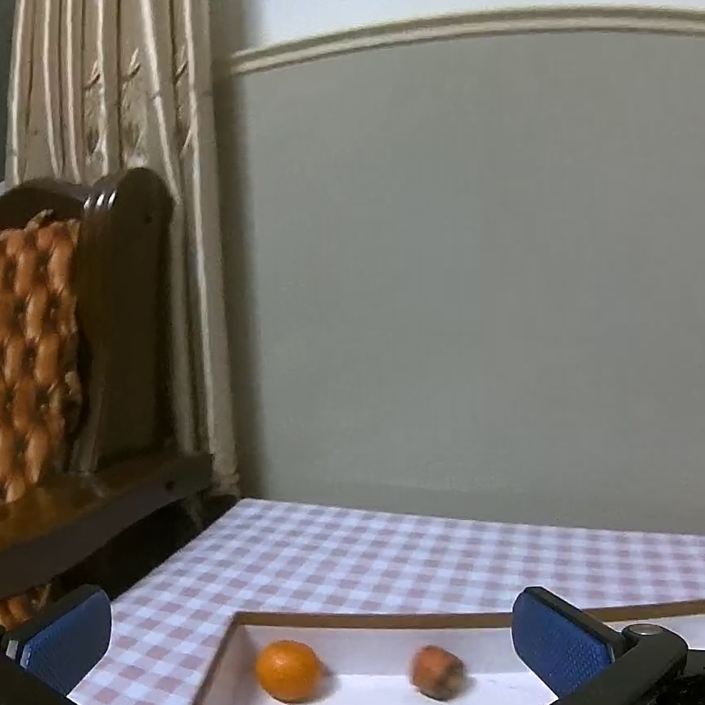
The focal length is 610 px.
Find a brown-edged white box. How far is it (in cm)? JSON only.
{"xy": [365, 652], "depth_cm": 36.8}
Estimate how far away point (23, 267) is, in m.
0.630
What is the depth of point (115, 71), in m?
0.644
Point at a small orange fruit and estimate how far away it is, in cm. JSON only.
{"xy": [288, 671], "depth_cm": 34.0}
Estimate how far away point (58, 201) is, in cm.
65.7
